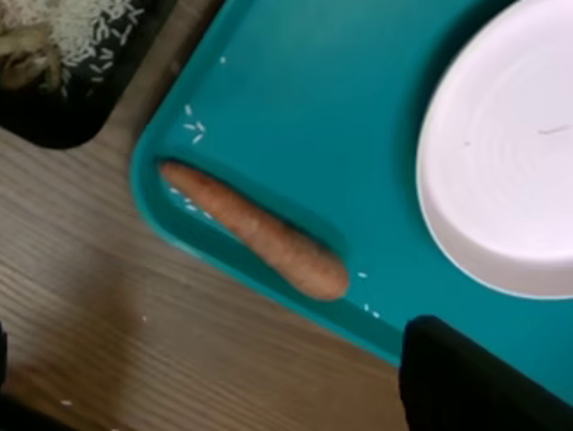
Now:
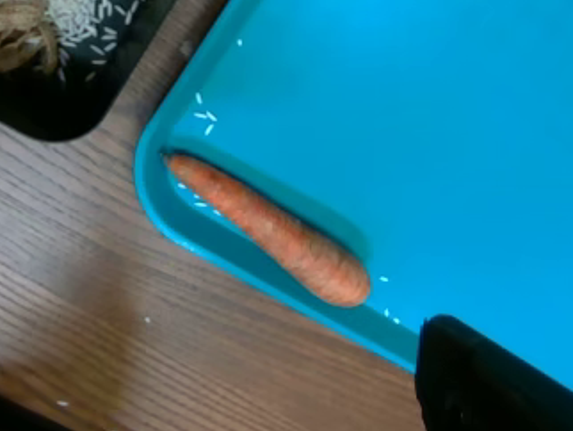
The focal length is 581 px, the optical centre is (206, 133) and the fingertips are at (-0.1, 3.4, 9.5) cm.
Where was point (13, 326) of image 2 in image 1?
[20, 328]
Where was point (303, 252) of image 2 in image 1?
[285, 248]
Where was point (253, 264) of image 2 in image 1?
[242, 263]
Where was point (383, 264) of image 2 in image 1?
[361, 261]
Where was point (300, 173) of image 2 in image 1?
[281, 177]
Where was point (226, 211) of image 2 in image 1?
[215, 212]
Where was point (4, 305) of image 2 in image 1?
[12, 308]
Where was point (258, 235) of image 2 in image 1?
[244, 235]
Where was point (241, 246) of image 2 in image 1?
[230, 246]
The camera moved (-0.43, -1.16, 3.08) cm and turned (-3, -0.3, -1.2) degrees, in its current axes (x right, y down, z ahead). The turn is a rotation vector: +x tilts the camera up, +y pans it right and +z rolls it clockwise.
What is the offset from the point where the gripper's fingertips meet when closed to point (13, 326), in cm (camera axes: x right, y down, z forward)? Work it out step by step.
In image 1: (20, 328)
Lens distortion: small
With the camera's turn undone = (20, 328) rotated by (3, 0.3, 1.2) degrees = (23, 291)
Disparity in y = 291 - 326 = -35 px
Pixels from centre = 291 - 133 = 158 px
Depth = (focal length * move down - pixels from centre * move ahead) / disparity = (581 * (-1.16) - 158 * 3.08) / (-35) = (-673.96 - 486.64) / (-35) = -1160.6 / (-35) = 33.2 cm
Right of the camera = (x - centre x) * depth / focal length = (13 - 206) * 33.2 / 581 = -11.0 cm
Down from the camera = (y - centre y) * depth / focal length = (326 - 133) * 33.2 / 581 = 11.0 cm
Offset = (right, down, depth) - fingertips = (-11.0, 11.0, 33.2) - (-0.1, 3.4, 9.5) = (-10.9, 7.6, 23.7) cm
Between the fingers? no
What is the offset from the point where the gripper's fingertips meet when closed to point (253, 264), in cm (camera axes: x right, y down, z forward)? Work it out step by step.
In image 1: (242, 263)
Lens distortion: small
With the camera's turn undone = (242, 263) rotated by (3, 0.3, 1.2) degrees = (242, 232)
Disparity in y = 232 - 264 = -32 px
Pixels from centre = 232 - 133 = 99 px
Depth = (focal length * move down - pixels from centre * move ahead) / disparity = (581 * (-1.16) - 99 * 3.08) / (-32) = (-673.96 - 304.92) / (-32) = -978.88 / (-32) = 30.6 cm
Right of the camera = (x - centre x) * depth / focal length = (253 - 206) * 30.6 / 581 = 2.5 cm
Down from the camera = (y - centre y) * depth / focal length = (264 - 133) * 30.6 / 581 = 6.9 cm
Offset = (right, down, depth) - fingertips = (2.5, 6.9, 30.6) - (-0.1, 3.4, 9.5) = (2.6, 3.5, 21.1) cm
Between the fingers? no
